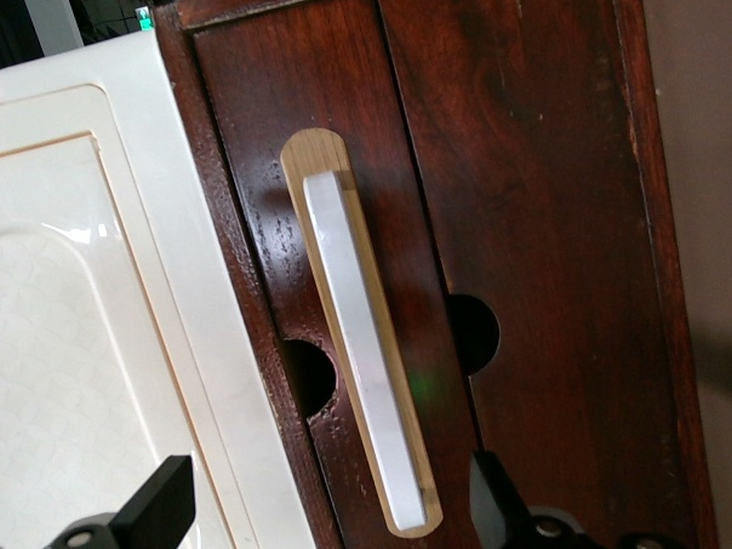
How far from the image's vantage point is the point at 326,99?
205 millimetres

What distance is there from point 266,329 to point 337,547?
124mm

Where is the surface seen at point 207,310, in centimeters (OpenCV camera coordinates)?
(-7.4, 1.7, 22.0)

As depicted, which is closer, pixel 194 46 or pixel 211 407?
pixel 194 46

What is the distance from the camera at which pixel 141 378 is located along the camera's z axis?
0.224 metres

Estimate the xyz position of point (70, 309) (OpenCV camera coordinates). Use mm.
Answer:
(-138, 17, 218)

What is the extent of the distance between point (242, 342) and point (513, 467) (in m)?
0.149

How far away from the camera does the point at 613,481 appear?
240mm

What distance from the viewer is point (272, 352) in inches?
8.76

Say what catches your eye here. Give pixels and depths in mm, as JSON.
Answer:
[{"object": "white panel", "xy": [69, 316], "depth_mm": 218}, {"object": "handle", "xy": [362, 353], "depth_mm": 191}]

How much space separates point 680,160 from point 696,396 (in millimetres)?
119

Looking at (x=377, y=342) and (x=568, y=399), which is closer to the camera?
(x=377, y=342)

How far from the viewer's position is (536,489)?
0.783ft

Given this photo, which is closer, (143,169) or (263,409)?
(143,169)

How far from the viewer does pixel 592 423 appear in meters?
0.234

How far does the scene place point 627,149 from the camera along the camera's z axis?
0.214 m

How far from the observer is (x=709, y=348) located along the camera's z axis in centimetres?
22.1

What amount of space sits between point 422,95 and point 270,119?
0.067 metres
